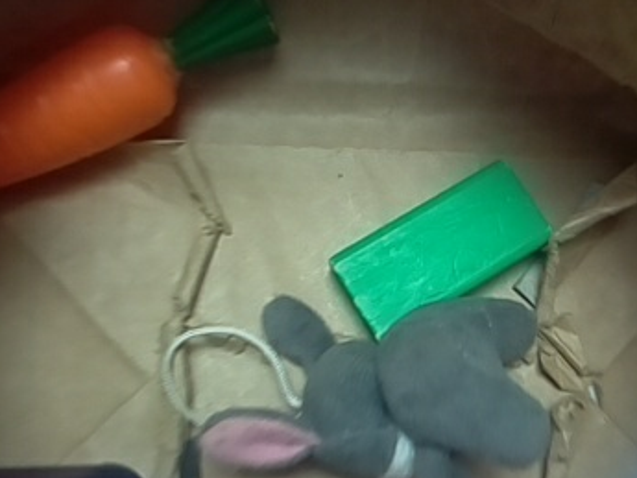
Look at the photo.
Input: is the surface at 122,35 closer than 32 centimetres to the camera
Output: yes
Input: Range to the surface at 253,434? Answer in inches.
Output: 5.7 inches
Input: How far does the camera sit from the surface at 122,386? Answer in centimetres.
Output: 17.4 centimetres
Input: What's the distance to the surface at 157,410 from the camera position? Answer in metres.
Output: 0.172 metres
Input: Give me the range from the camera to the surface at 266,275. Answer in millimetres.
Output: 185 millimetres
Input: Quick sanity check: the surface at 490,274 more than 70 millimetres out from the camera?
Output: yes
